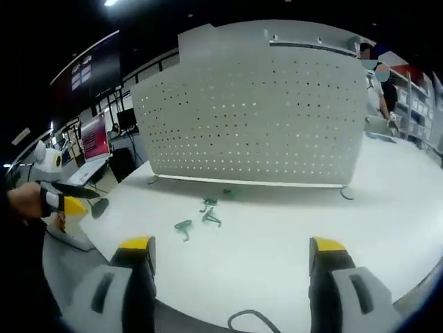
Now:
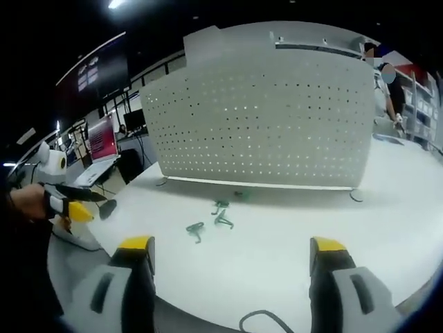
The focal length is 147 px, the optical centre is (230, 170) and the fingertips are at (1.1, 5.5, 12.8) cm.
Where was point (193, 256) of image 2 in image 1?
[184, 254]
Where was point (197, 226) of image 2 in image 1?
[186, 224]
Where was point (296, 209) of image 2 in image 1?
[285, 206]
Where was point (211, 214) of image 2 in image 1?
[199, 211]
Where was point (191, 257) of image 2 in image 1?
[182, 255]
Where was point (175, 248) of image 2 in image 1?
[164, 245]
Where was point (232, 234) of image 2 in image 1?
[222, 232]
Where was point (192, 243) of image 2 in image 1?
[180, 240]
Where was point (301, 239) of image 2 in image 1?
[291, 238]
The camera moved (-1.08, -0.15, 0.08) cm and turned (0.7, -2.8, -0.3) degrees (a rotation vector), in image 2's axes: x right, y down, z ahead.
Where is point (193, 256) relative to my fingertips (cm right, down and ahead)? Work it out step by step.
In image 1: (184, 254)
Lens distortion: too large to triangulate
Estimated depth ≈ 25.6 cm
Right of the camera ≈ -7.5 cm
Down from the camera ≈ 17.6 cm
Offset = (right, down, depth) - fingertips = (-7.5, 17.6, 25.6) - (1.1, 5.5, 12.8) = (-8.6, 12.1, 12.8) cm
Between the fingers? no
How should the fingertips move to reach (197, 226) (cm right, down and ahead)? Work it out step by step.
In image 1: (186, 224)
Lens distortion: small
Without the rotation = (186, 224) rotated by (-0.7, 2.8, 0.3) degrees = (193, 225)
Shift in x = 193 - 197 = -4 px, too small to triangulate
Estimated depth ≈ 32.5 cm
Right of the camera ≈ -7.6 cm
Down from the camera ≈ 13.5 cm
Offset = (right, down, depth) - fingertips = (-7.6, 13.5, 32.5) - (1.1, 5.5, 12.8) = (-8.7, 8.0, 19.7) cm
Between the fingers? no
